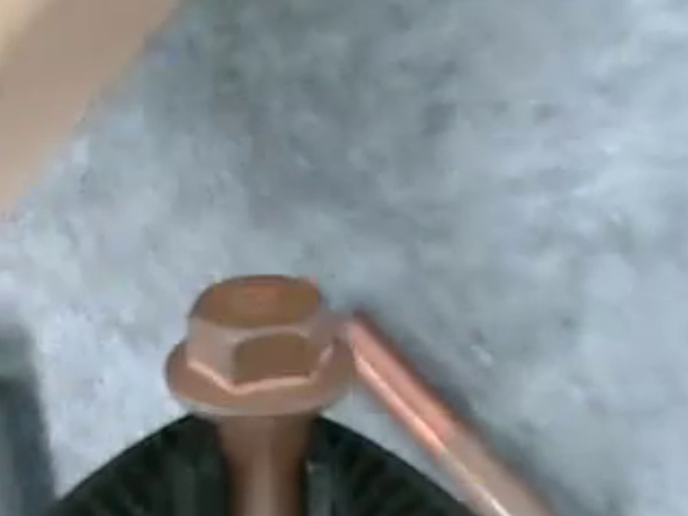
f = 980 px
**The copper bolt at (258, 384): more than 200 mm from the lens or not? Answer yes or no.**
no

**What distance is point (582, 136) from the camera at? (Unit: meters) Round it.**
The depth of point (582, 136) is 0.17 m.

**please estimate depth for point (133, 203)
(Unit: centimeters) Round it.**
Point (133, 203) lies at roughly 17 cm from the camera.

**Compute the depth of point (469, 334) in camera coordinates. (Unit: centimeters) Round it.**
Measured from the camera, point (469, 334) is 17 cm away.

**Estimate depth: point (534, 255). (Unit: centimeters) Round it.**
From where the picture was taken, point (534, 255) is about 17 cm away.

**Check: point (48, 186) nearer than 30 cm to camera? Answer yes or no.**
yes

